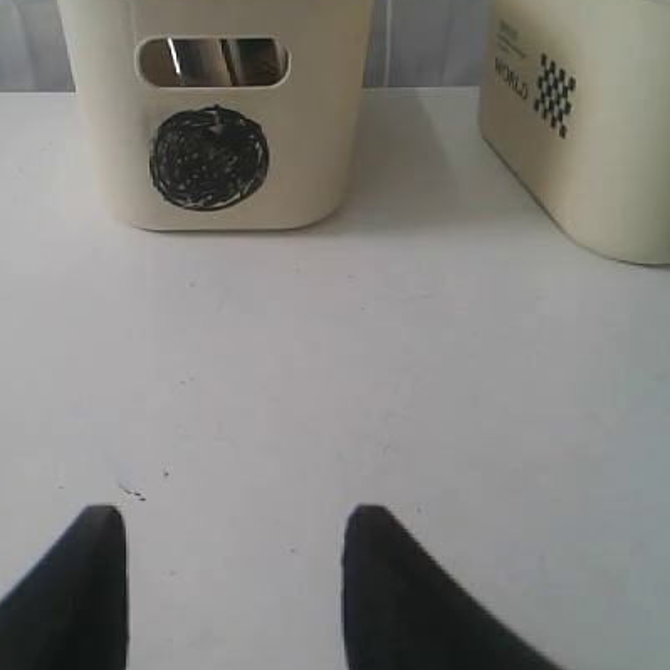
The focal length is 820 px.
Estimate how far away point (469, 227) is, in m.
0.50
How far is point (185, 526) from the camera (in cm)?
31.8
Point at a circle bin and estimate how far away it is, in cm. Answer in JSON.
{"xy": [212, 104], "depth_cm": 43.8}
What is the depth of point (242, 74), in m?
0.45
